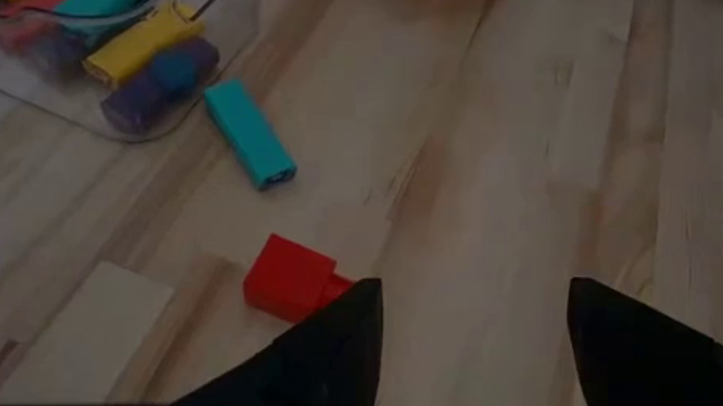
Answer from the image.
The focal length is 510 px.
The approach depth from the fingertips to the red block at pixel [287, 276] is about 5 inches.
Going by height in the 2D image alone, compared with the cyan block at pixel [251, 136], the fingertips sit lower.
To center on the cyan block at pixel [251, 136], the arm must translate left.
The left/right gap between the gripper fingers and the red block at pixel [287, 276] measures 3 inches to the left.
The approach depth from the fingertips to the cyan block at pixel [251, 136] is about 8 inches.
